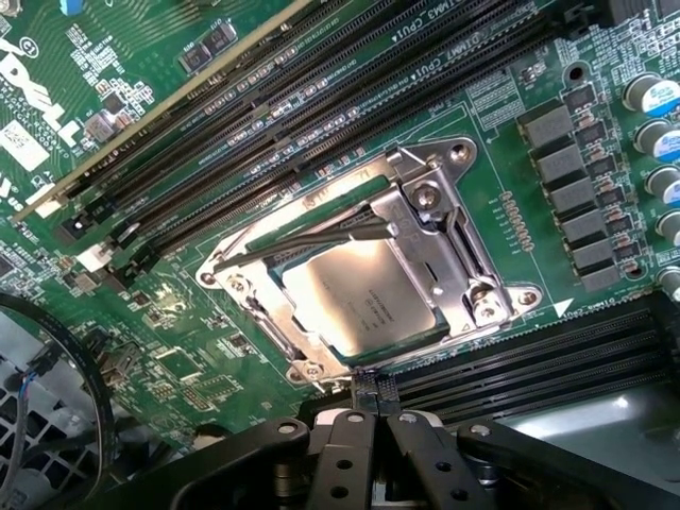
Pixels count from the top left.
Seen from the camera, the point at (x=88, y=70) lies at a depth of 113 mm.
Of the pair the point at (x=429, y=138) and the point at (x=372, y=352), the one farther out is the point at (x=372, y=352).
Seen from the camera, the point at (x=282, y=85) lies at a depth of 108 mm.
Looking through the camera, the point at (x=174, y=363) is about 180 mm away.
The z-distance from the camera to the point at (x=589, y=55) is 97 mm.
